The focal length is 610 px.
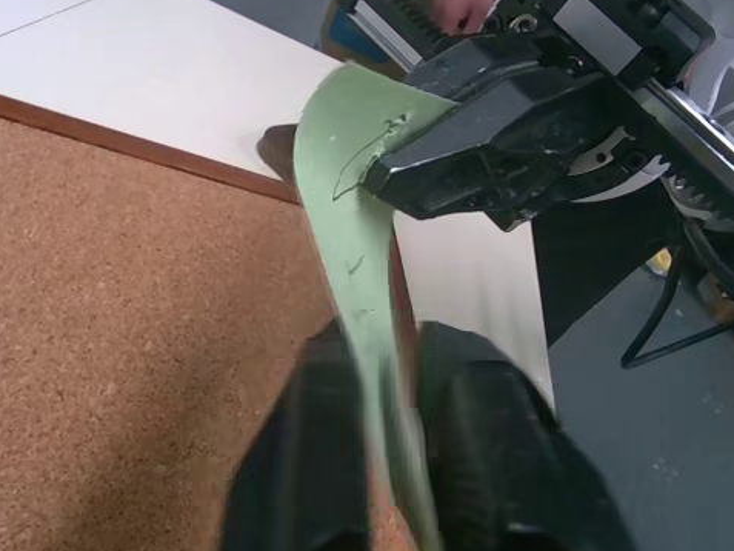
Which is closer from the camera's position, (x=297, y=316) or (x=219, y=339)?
(x=219, y=339)

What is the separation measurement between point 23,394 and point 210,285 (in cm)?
9.3

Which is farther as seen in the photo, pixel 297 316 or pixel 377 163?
pixel 297 316

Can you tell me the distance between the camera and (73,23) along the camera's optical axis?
1.336 ft

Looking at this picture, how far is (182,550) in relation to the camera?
0.18 m

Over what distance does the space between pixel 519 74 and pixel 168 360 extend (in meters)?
0.16

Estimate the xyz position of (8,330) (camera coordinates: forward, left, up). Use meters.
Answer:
(0.207, 0.127, -0.019)

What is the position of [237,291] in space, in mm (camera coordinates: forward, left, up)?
(272, 59, -8)

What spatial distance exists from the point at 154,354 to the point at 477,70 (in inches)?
6.24

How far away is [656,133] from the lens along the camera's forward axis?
0.460ft

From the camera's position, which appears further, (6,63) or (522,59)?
(6,63)

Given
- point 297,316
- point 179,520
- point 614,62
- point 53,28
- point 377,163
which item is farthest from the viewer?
point 53,28

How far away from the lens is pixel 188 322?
0.24 m

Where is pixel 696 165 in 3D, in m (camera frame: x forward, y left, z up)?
(0.146, -0.078, 0.026)

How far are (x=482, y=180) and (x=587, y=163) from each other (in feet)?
0.13

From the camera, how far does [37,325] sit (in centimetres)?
21.4

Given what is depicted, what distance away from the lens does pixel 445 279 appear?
373 millimetres

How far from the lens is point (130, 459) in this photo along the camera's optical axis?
0.19m

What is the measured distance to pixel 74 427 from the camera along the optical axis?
0.630ft

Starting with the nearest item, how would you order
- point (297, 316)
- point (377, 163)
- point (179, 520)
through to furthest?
1. point (377, 163)
2. point (179, 520)
3. point (297, 316)

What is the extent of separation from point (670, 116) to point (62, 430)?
0.636 ft

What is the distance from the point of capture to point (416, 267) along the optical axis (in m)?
0.37

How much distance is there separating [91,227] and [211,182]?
8.0 cm
